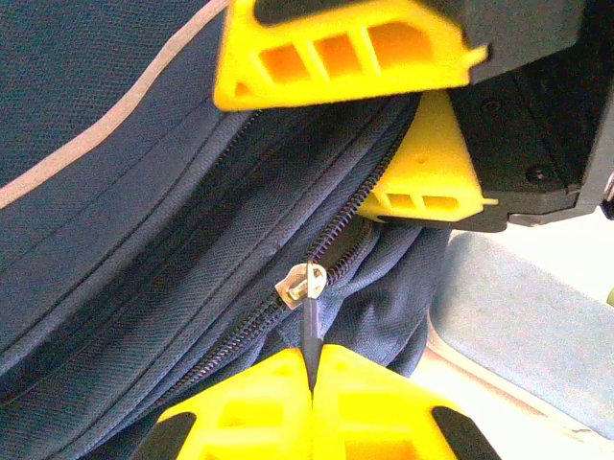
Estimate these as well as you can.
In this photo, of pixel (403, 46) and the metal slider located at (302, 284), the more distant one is the metal slider located at (302, 284).
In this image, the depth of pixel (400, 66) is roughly 6.6 centimeters.
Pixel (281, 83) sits 8.0 centimeters from the camera.
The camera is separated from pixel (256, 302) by 11.0 centimeters.
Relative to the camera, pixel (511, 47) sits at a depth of 5.9 centimeters.
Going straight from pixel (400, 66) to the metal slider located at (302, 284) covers 6.2 centimeters.
